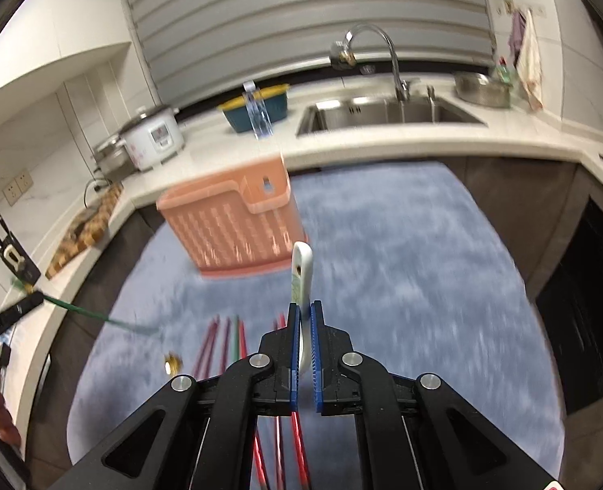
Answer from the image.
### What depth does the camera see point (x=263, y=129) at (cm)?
The depth is 71.1 cm.

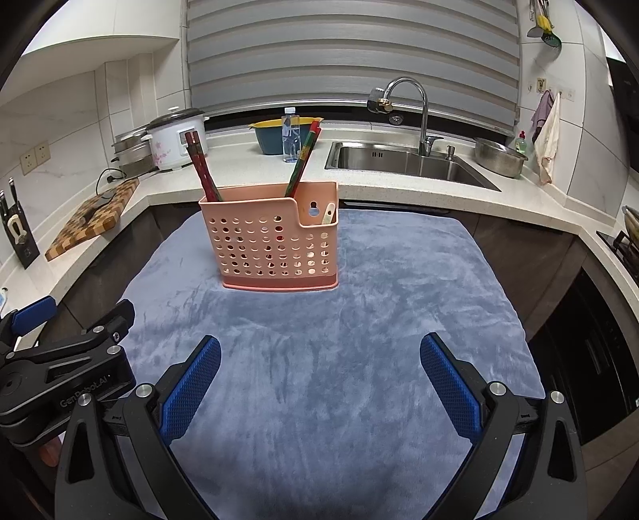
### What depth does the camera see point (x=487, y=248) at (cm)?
The depth is 64.0 cm.

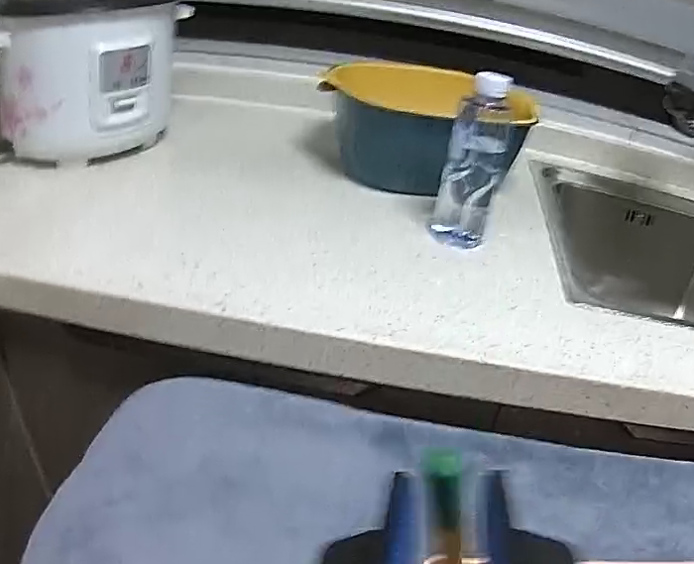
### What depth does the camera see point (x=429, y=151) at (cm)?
The depth is 67.0 cm.

